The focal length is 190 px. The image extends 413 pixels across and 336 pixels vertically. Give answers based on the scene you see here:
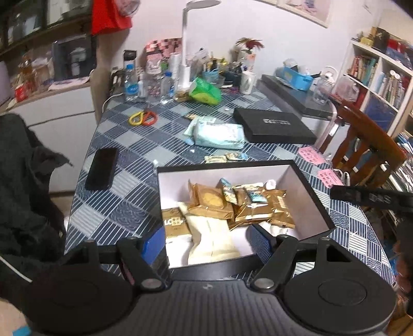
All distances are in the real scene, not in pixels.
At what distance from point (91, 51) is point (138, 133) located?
0.599 metres

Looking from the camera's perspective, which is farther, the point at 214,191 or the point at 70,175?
the point at 70,175

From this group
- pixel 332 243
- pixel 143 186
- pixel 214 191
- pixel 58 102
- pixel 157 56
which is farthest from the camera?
pixel 157 56

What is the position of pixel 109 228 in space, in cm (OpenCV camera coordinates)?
(-21.8, 10.4, 38.0)

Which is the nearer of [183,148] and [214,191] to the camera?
[214,191]

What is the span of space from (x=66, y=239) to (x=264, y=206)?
0.443 meters

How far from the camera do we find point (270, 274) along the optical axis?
6.6cm

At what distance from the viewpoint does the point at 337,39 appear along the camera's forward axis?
3.373 feet

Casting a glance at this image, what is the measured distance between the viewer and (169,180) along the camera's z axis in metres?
0.387

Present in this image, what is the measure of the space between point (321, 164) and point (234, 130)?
1.198 feet

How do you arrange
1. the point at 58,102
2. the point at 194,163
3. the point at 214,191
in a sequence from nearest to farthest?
1. the point at 214,191
2. the point at 194,163
3. the point at 58,102

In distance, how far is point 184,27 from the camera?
721mm

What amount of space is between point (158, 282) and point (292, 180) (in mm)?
446

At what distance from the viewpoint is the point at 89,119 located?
2.719 ft

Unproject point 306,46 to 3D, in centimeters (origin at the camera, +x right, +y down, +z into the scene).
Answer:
(77.0, -105.1, 108.3)

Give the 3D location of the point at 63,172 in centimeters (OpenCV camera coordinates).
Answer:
(-94.7, -5.7, 101.6)

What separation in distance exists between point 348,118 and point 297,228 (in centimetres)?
72.9

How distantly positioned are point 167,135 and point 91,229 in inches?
15.47

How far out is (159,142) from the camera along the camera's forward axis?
23.69 inches

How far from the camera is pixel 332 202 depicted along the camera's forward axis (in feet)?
1.705

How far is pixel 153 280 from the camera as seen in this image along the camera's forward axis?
0.062 metres

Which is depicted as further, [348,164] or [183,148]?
[348,164]

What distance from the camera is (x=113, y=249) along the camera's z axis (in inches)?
3.46
